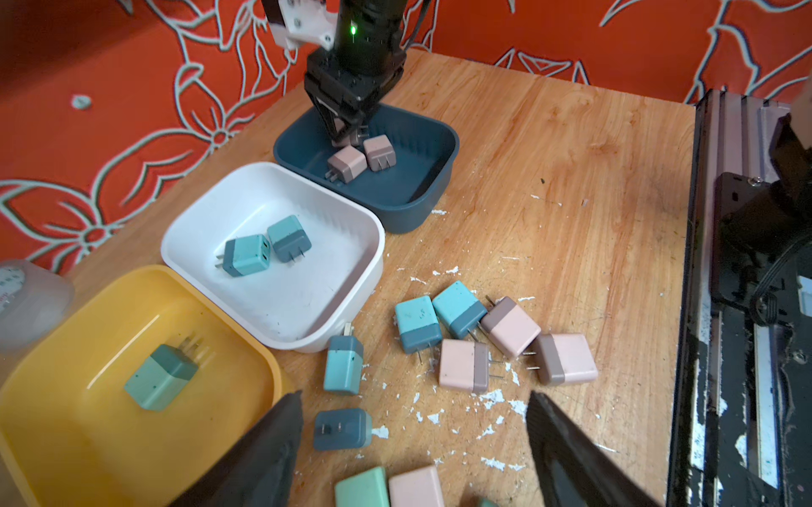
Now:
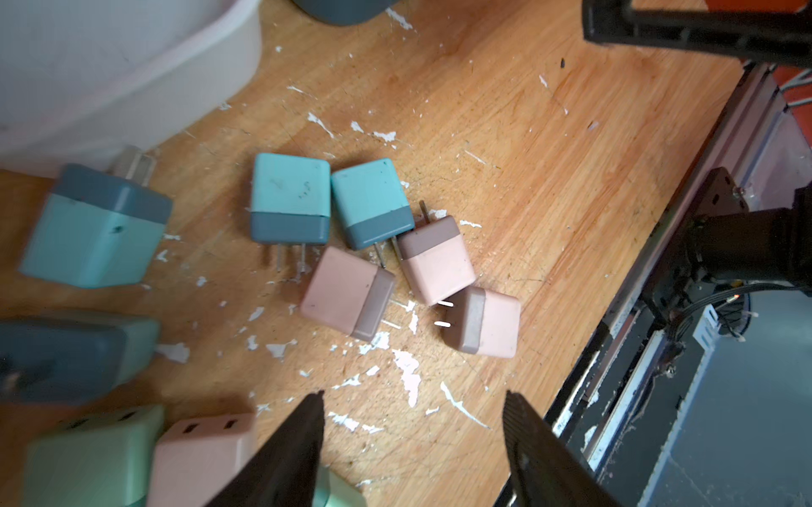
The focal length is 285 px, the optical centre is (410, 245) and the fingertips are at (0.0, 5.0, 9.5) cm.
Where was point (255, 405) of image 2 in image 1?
[432, 460]
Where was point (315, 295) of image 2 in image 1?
[444, 369]
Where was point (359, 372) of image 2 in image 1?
[491, 423]
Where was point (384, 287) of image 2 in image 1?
[482, 352]
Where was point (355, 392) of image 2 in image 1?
[493, 438]
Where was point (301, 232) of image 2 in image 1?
[427, 336]
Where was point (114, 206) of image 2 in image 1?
[350, 347]
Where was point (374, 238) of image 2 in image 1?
[465, 326]
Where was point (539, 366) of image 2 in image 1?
[639, 386]
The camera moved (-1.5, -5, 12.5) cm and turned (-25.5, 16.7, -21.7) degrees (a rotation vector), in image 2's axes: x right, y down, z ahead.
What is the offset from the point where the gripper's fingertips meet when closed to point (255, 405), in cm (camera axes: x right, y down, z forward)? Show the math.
Match in image 1: (432, 460)
Lens distortion: small
With the camera's turn undone = (432, 460) rotated by (25.5, -16.7, 21.7) degrees = (304, 290)
Shift in y = 290 - 405 = -115 px
Pixels from centre = 290 - 245 = 45 px
Depth = (focal length * move down - pixels from centre * move ahead) / shift = (285 * (-5) - 45 * 12.5) / (-115) = (-1425 - 562.5) / (-115) = -1987.5 / (-115) = 17.3 cm
Right of the camera ~ -9.5 cm
Down from the camera ~ 9.2 cm
From the fingertips = (right, down, depth) - fingertips = (-9.5, 9.2, 17.3) - (0.0, 5.0, 9.5) = (-9.5, 4.2, 7.8) cm
Is that point where the fingertips would close? no
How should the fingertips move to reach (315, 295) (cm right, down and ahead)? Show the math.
Match in image 1: (444, 369)
Lens distortion: small, but non-square pixels can throw off triangulation
Depth ~ 15.6 cm
Right of the camera = (x - centre x) * depth / focal length = (315 - 410) * 15.6 / 285 = -5.2 cm
Down from the camera = (y - centre y) * depth / focal length = (295 - 245) * 15.6 / 285 = 2.7 cm
From the fingertips = (right, down, depth) - fingertips = (-5.2, 2.7, 15.6) - (0.0, 5.0, 9.5) = (-5.2, -2.3, 6.1) cm
Is that point where the fingertips would close? no
